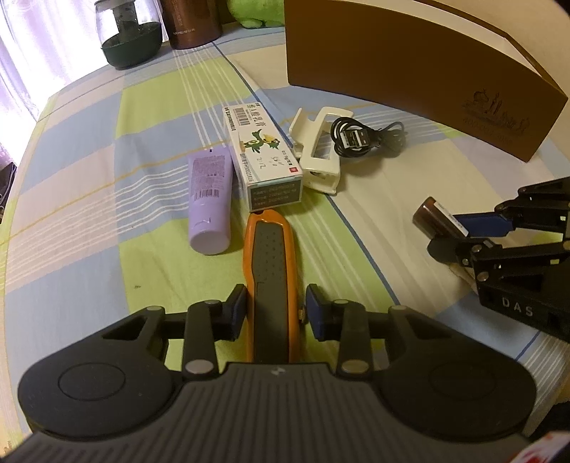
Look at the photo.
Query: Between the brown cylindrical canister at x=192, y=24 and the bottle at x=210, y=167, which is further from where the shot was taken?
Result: the brown cylindrical canister
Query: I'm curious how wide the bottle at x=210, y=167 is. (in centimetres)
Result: about 3.0 centimetres
